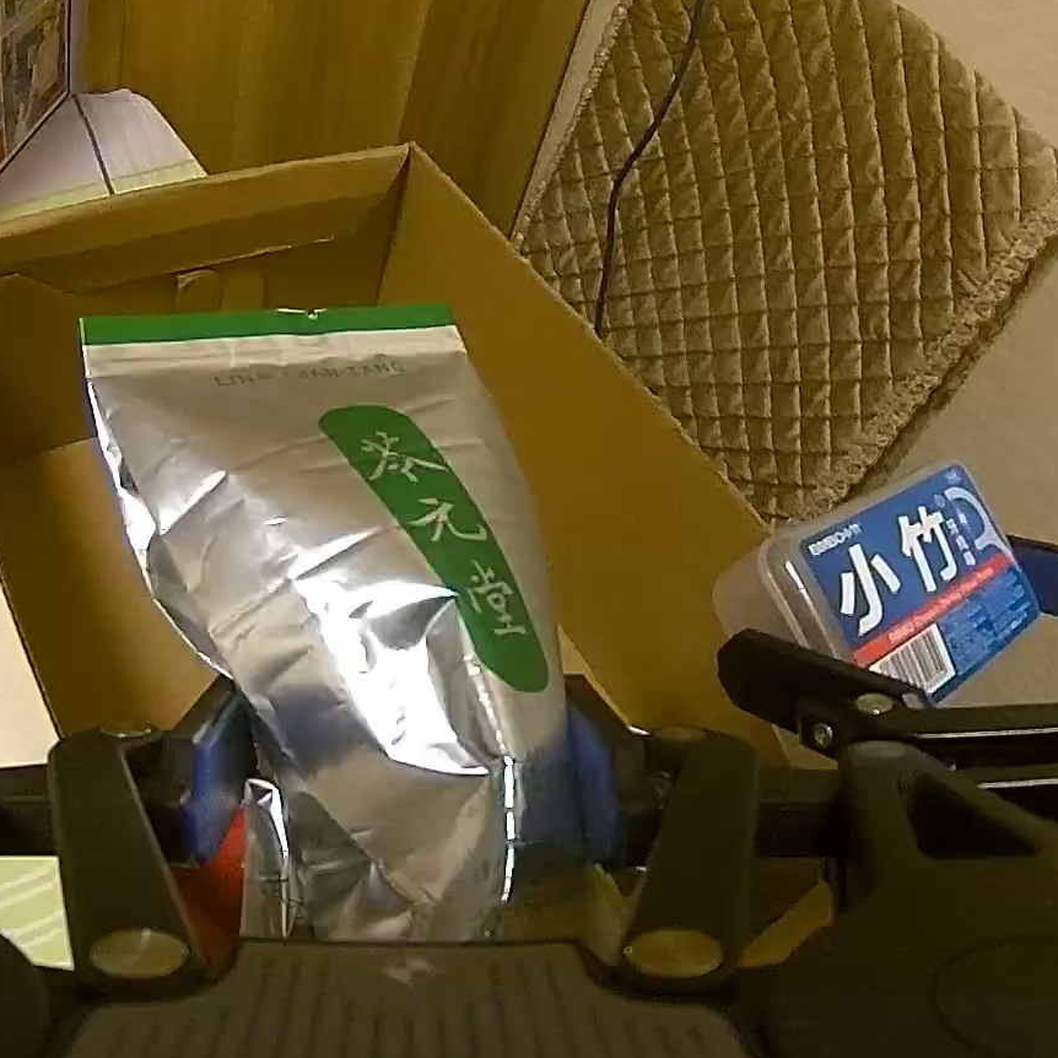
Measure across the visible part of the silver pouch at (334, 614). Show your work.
Actual size: about 5.6 cm
Endpoints: (202, 654), (543, 551)
Apparent size = sqrt((543 - 202)^2 + (654 - 551)^2) = 356 px
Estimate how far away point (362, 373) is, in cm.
16.0
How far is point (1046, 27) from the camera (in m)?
0.479
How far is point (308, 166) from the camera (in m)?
0.353
